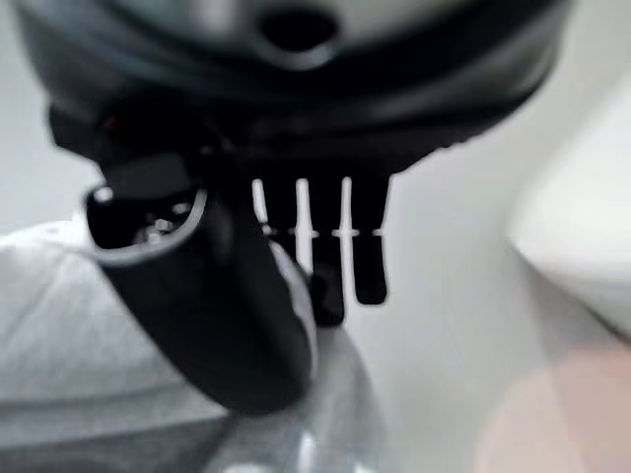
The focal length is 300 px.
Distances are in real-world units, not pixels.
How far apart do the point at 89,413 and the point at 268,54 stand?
0.317 feet

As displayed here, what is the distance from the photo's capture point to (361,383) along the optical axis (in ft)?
0.42

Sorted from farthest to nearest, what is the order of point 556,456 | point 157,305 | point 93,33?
point 556,456, point 157,305, point 93,33

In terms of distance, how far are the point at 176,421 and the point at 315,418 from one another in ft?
0.14

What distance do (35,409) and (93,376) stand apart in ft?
0.07

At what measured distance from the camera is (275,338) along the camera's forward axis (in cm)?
8.7

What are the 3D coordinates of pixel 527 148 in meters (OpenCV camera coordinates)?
(0.336, -0.155, 0.470)

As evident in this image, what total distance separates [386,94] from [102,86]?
1.83 inches

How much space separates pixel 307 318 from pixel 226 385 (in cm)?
3.6

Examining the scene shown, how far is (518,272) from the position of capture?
0.42 meters

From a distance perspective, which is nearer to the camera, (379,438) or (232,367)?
(232,367)

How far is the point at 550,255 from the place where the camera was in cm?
30.7

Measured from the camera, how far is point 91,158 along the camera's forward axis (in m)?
0.06

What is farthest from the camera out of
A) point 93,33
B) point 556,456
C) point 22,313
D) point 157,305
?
point 556,456

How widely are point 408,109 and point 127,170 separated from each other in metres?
0.05

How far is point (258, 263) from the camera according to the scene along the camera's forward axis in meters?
0.07

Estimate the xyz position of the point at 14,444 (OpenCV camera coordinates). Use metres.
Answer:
(-0.080, 0.053, 0.077)

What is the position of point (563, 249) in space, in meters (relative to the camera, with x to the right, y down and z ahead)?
(0.245, 0.003, 0.293)

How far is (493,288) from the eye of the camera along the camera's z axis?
415mm

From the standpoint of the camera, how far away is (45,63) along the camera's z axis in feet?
0.15

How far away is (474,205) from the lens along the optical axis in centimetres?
45.1

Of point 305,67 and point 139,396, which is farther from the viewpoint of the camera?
point 139,396

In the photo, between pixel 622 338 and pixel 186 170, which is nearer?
pixel 186 170
